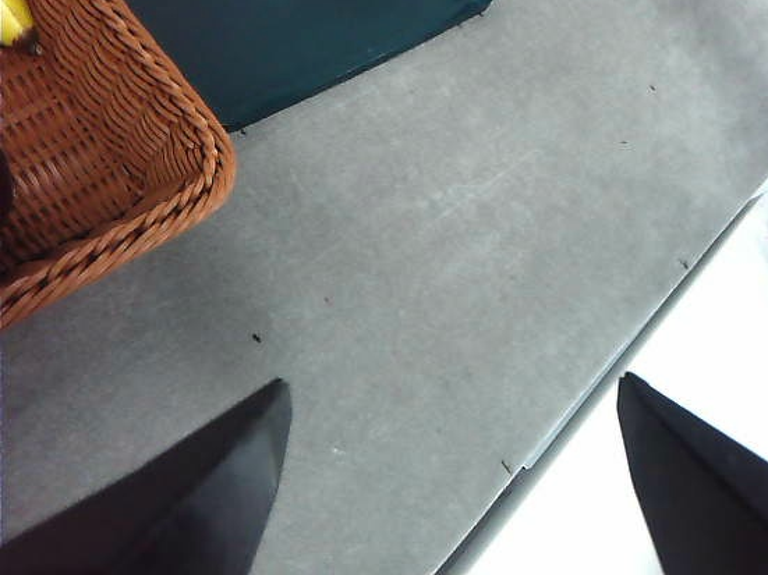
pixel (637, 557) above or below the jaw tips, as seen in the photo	below
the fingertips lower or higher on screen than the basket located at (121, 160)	lower
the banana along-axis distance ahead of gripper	214 mm
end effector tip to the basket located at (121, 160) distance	274 mm
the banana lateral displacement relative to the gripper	left 210 mm
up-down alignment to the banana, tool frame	up 64 mm
